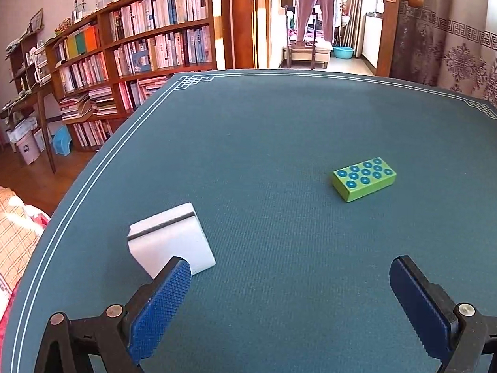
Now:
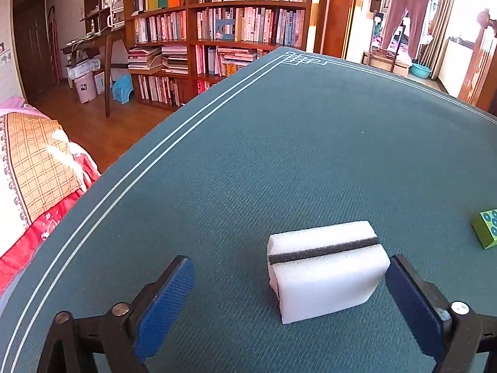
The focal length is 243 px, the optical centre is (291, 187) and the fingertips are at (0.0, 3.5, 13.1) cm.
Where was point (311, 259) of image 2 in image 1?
[148, 234]
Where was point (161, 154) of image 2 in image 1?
[86, 192]
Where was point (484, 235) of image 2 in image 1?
[342, 190]
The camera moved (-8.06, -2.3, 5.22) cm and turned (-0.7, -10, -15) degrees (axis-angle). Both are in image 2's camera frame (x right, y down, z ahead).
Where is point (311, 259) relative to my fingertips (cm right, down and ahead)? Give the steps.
Match in image 1: (148, 234)
Lens distortion: too large to triangulate
Estimated depth ≈ 9.9 cm
Right of the camera = (x - centre x) · depth / focal length = (311 - 291) · 9.9 / 243 = 0.8 cm
Down from the camera = (y - centre y) · depth / focal length = (259 - 187) · 9.9 / 243 = 2.9 cm
Offset = (right, down, depth) - fingertips = (0.8, 2.9, 9.9) - (0.0, 3.5, 13.1) = (0.8, -0.6, -3.2) cm
Between the fingers? maybe
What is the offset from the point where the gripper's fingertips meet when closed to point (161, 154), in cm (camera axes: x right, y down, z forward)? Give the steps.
Match in image 1: (86, 192)
Lens distortion: too large to triangulate
Estimated depth ≈ 20.4 cm
Right of the camera ≈ -12.3 cm
Down from the camera ≈ -3.1 cm
Offset = (right, down, depth) - fingertips = (-12.3, -3.1, 20.4) - (0.0, 3.5, 13.1) = (-12.3, -6.6, 7.3) cm
Between the fingers? no
